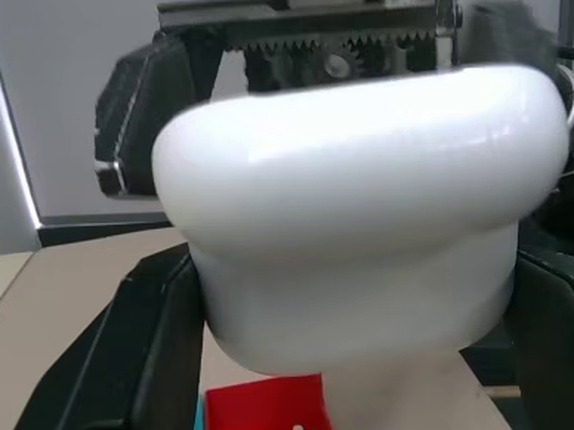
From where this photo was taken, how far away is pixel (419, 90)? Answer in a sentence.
In this image, the depth of pixel (419, 90) is roughly 0.071 m.
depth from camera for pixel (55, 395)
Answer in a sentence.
The distance from the camera to pixel (55, 395) is 0.064 m.
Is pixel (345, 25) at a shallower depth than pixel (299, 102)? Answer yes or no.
No
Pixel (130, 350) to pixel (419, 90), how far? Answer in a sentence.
From pixel (130, 350) to pixel (419, 90) it is 0.047 m.
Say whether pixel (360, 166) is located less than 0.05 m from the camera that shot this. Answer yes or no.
No
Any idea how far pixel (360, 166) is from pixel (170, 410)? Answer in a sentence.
Between pixel (360, 166) and pixel (170, 410), the distance is 0.039 m.
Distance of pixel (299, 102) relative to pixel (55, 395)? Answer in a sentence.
Between pixel (55, 395) and pixel (299, 102), the distance is 0.044 m.
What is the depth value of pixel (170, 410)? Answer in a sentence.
The depth at pixel (170, 410) is 0.073 m.
